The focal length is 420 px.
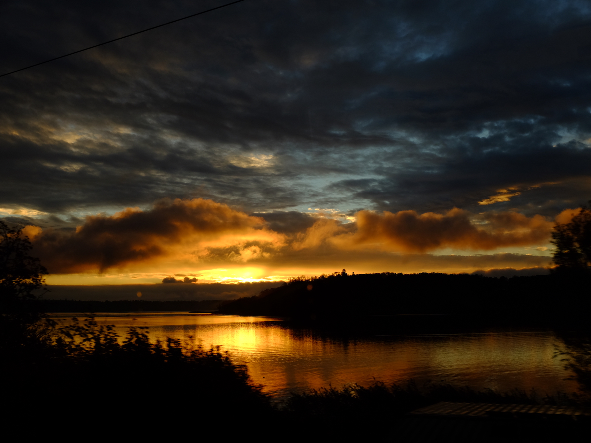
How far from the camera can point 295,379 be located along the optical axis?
38.2 metres

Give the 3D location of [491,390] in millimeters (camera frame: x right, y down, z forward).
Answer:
(12646, 10960, 27653)

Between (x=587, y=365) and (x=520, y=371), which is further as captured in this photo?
(x=520, y=371)

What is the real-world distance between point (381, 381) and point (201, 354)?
23823mm

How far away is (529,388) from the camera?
33.4 metres

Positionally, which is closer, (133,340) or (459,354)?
(133,340)

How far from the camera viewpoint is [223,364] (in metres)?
14.4

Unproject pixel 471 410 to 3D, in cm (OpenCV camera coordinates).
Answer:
(670, 721, 1623)

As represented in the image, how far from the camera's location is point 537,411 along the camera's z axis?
48.3ft

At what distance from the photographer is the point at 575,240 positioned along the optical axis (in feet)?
47.2

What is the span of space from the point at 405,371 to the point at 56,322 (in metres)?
36.8

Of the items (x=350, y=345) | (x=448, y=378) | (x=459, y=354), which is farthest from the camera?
(x=350, y=345)

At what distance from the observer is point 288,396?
1140 inches

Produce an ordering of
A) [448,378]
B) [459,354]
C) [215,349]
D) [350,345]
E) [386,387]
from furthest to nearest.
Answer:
[350,345], [459,354], [448,378], [386,387], [215,349]

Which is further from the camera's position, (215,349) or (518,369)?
(518,369)

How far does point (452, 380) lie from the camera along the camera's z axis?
38039 millimetres

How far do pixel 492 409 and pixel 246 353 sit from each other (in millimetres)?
45335

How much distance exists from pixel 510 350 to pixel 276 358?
3282 centimetres

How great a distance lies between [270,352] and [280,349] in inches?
162

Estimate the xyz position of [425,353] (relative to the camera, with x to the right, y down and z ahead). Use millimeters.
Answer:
(17848, 18099, 58258)

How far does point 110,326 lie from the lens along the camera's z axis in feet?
45.8

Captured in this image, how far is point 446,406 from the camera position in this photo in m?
17.9

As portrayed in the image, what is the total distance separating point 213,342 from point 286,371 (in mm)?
30276
